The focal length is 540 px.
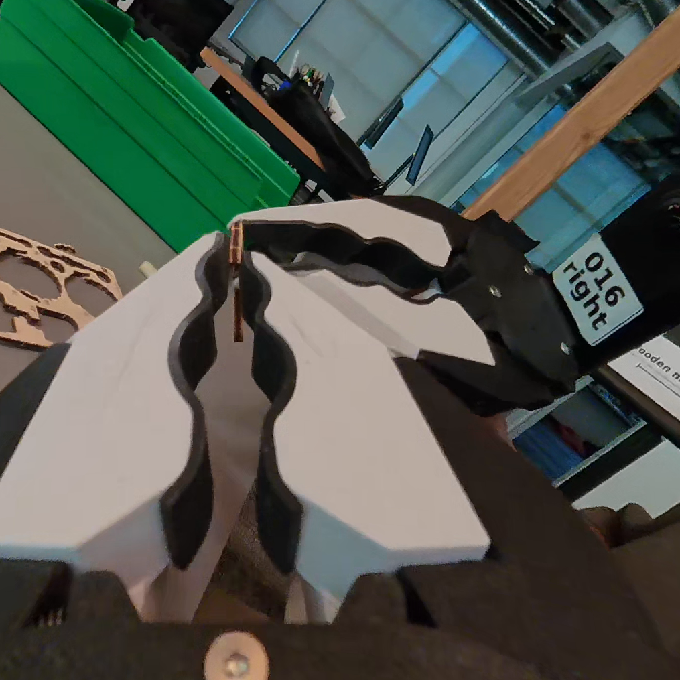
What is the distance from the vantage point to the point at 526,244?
2216 millimetres

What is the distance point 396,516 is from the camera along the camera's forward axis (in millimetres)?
72

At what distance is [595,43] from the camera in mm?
4027

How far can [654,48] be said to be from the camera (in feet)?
8.274

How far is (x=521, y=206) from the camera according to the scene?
2.741 metres

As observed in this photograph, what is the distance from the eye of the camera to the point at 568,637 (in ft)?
0.210

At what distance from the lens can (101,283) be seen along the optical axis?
12.67 inches

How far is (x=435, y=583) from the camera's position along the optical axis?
0.066 m

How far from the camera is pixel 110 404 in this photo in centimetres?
8.0

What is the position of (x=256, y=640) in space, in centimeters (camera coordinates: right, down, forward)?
(-0.9, 2.9, 5.4)
